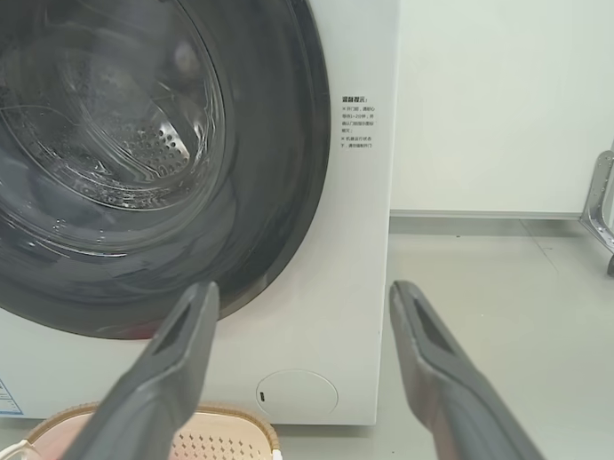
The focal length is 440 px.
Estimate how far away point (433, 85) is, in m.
0.916
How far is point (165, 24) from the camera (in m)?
0.368
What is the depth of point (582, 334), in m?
0.809
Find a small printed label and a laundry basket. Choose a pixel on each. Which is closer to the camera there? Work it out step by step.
Small printed label: at (356, 115), depth ≈ 38.5 cm
Laundry basket: at (226, 443), depth ≈ 52.1 cm
Comparison: 38.5 < 52.1
Answer: small printed label
